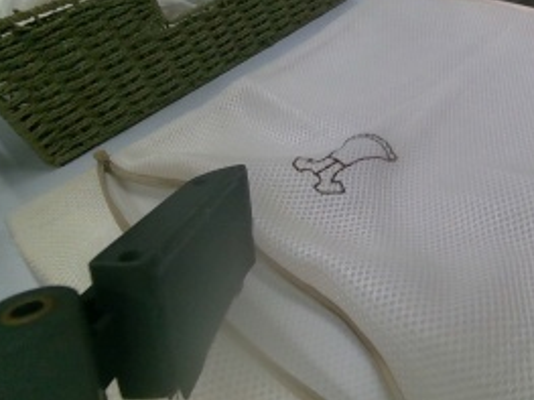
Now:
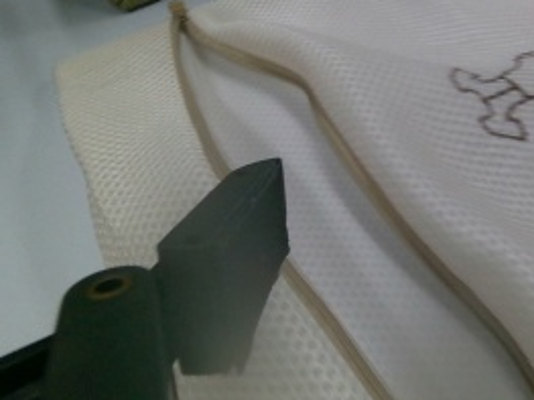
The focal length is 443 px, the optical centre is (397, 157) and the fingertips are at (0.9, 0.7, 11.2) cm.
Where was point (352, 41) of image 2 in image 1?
[233, 153]
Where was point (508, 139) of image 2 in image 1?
[333, 194]
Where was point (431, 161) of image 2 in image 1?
[282, 217]
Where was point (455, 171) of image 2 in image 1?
[299, 220]
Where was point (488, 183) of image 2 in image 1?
[322, 224]
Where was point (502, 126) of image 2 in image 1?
[328, 187]
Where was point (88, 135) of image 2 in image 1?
[43, 256]
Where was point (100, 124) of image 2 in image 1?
[52, 249]
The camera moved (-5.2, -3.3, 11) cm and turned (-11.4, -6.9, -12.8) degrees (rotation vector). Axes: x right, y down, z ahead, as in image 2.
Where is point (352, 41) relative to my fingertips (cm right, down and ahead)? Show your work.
Same point in image 1: (233, 153)
Lens distortion: small
Corrected for the turn = (233, 153) rotated by (11.4, 6.9, 12.8) degrees = (302, 35)
Parallax in x = 302 - 352 = -50 px
Pixels from centre = 302 - 397 = -95 px
Depth = (focal length * move right - pixels from centre * move ahead) / parallax = (443 * (-5.2) - (-95) * 11) / (-50) = (-2303.6 - (-1045)) / (-50) = -1258.6 / (-50) = 25.2 cm
Right of the camera = (x - centre x) * depth / focal length = (352 - 397) * 25.2 / 443 = -2.6 cm
Down from the camera = (y - centre y) * depth / focal length = (41 - 157) * 25.2 / 443 = -6.6 cm
Offset = (right, down, depth) - fingertips = (-2.6, -6.6, 25.2) - (0.9, 0.7, 11.2) = (-3.5, -7.3, 14.0) cm
Would the fingertips close on that exact spot? no
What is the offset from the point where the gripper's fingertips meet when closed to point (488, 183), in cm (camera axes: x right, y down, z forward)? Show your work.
Same point in image 1: (322, 224)
Lens distortion: small
Corrected for the turn = (322, 224) rotated by (11.4, 6.9, 12.8) degrees = (373, 124)
Parallax in x = 373 - 488 = -115 px
Pixels from centre = 373 - 397 = -24 px
Depth = (focal length * move right - pixels from centre * move ahead) / parallax = (443 * (-5.2) - (-24) * 11) / (-115) = (-2303.6 - (-264)) / (-115) = -2039.6 / (-115) = 17.7 cm
Right of the camera = (x - centre x) * depth / focal length = (488 - 397) * 17.7 / 443 = 3.6 cm
Down from the camera = (y - centre y) * depth / focal length = (183 - 157) * 17.7 / 443 = 1.0 cm
Offset = (right, down, depth) - fingertips = (3.6, 1.0, 17.7) - (0.9, 0.7, 11.2) = (2.7, 0.3, 6.5) cm
Would the fingertips close on that exact spot? no
